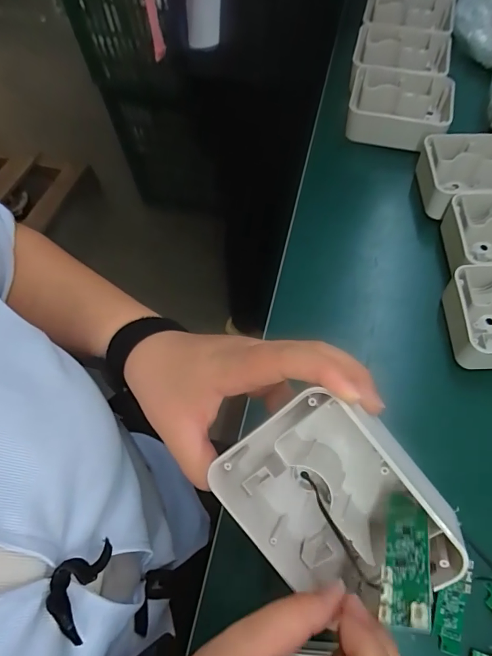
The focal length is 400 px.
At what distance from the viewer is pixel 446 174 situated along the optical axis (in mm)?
478

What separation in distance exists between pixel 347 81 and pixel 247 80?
0.459 feet

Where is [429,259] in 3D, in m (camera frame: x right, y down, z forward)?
(0.211, -0.073, 0.458)

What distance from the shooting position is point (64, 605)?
0.198 metres

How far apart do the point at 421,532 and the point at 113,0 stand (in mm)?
1207

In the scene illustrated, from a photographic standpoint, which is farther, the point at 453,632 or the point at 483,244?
the point at 483,244

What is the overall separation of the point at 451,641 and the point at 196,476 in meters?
0.234

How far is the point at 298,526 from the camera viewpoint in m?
0.252

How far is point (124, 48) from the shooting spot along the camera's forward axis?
1.100 m

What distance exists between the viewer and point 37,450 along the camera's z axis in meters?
0.208

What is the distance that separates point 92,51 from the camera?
1152 mm

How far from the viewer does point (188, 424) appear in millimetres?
248

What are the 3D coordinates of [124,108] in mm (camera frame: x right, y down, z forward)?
(-322, -581, 1252)

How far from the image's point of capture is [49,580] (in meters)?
0.197

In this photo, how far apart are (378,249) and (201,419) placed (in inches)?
12.86

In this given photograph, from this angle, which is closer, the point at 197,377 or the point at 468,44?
the point at 197,377

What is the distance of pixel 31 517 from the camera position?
0.638 ft

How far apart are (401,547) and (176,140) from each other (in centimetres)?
123.5

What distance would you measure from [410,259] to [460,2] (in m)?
0.430

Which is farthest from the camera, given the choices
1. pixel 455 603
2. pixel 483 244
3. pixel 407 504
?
pixel 483 244

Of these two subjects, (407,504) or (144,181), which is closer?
(407,504)

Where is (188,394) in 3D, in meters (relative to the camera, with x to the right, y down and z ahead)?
(-0.033, 0.043, 0.245)

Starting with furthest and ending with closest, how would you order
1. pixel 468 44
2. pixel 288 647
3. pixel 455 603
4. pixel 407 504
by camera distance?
pixel 468 44
pixel 455 603
pixel 407 504
pixel 288 647
